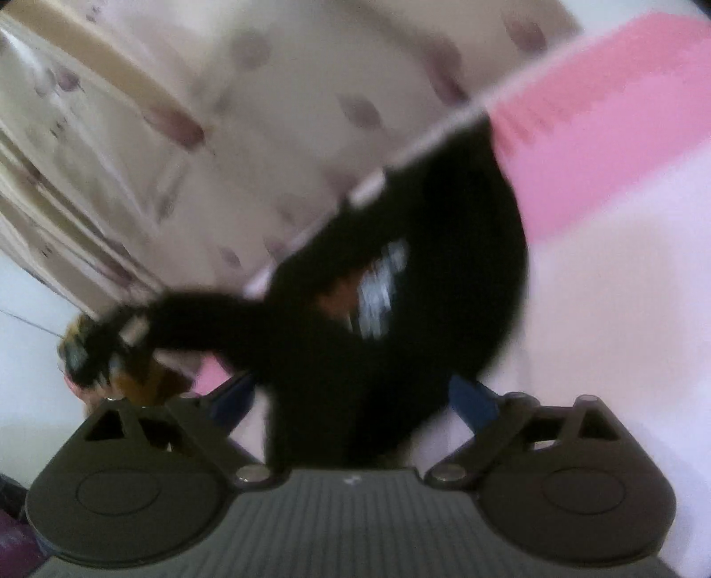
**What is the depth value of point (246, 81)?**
Point (246, 81) sits about 48.4 cm away.

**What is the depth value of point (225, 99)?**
Point (225, 99) sits about 51.0 cm away.

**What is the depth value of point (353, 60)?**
Point (353, 60) sits about 45.0 cm away.

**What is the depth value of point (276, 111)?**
Point (276, 111) sits about 53.3 cm away.

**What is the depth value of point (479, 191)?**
Point (479, 191) sits about 30.4 cm away.

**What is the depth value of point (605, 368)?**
Point (605, 368) sits about 12.9 cm away.

